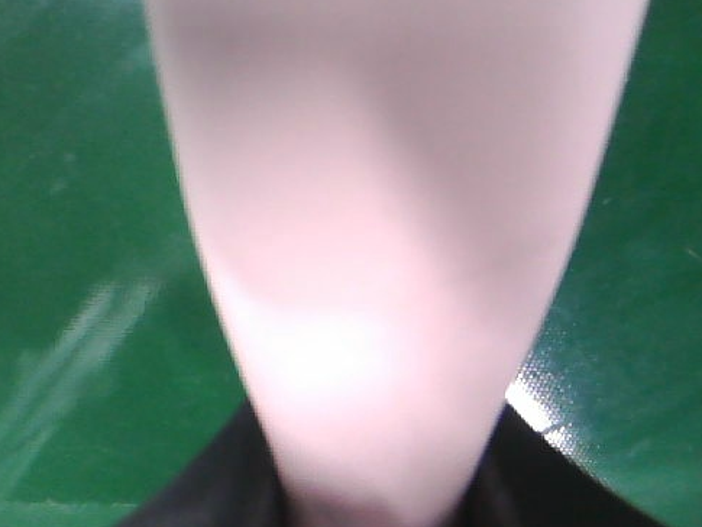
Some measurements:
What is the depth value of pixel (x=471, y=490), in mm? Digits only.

89

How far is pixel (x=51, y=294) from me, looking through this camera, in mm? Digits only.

172

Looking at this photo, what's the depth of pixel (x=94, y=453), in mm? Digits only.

195

